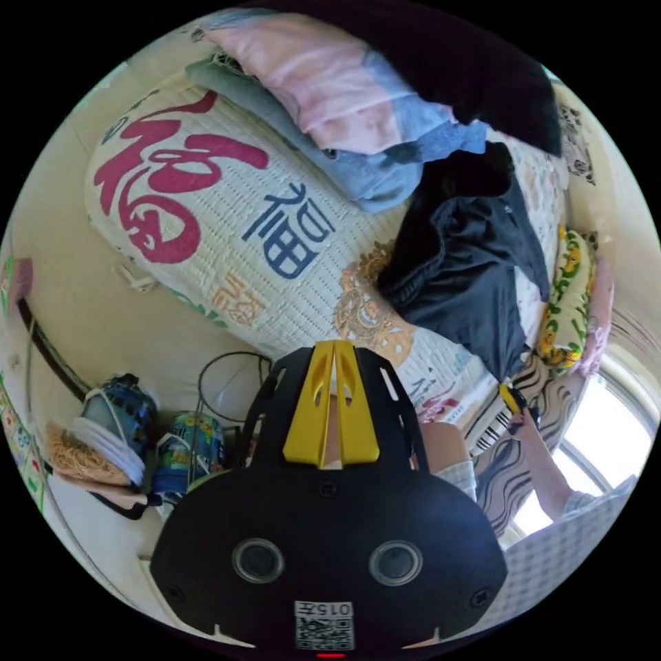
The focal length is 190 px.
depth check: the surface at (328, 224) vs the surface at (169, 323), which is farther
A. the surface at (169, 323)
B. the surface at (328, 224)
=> A
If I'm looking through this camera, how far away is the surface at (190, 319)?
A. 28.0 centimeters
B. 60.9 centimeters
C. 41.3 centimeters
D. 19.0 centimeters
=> B
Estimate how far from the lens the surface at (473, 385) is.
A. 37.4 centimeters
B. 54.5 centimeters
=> B
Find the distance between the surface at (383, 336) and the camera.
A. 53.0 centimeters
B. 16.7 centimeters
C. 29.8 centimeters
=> C
